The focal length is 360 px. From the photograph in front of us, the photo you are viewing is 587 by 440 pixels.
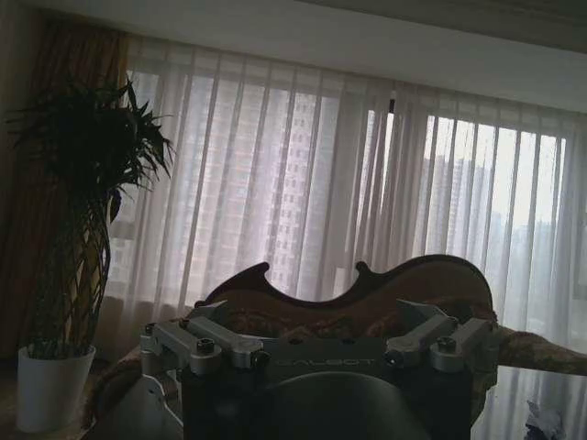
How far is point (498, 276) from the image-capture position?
9.062ft

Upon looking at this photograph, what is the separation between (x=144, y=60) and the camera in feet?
8.578

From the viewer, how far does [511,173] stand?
9.264 ft

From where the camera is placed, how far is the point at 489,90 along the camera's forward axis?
2.536 m

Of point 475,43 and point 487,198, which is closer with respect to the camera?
point 475,43

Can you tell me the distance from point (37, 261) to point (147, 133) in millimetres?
1211

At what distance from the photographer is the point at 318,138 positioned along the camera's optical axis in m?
2.687

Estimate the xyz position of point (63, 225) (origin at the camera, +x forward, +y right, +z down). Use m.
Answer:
(1.763, -1.140, 0.005)

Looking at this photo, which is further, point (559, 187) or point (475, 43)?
point (559, 187)

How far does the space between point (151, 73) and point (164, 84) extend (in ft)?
0.401

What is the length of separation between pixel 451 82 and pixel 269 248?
1.733 metres

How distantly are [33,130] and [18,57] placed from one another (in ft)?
3.241

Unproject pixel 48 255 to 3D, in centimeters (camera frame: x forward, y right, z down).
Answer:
(232.9, -160.8, 20.4)

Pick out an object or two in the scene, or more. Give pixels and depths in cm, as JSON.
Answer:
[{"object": "potted plant", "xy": [68, 276], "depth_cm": 184.7}, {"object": "sofa", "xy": [367, 293], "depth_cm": 205.5}]

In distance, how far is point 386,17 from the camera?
6.057ft

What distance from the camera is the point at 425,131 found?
9.167 ft

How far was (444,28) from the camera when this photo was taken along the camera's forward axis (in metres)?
1.865
